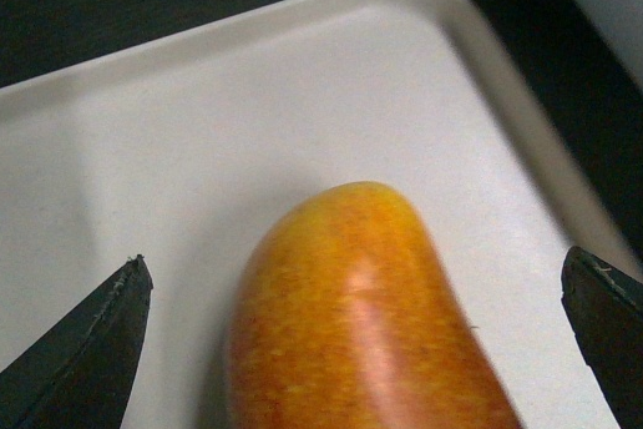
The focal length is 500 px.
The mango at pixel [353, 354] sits 1.5 cm from the gripper's fingertips.
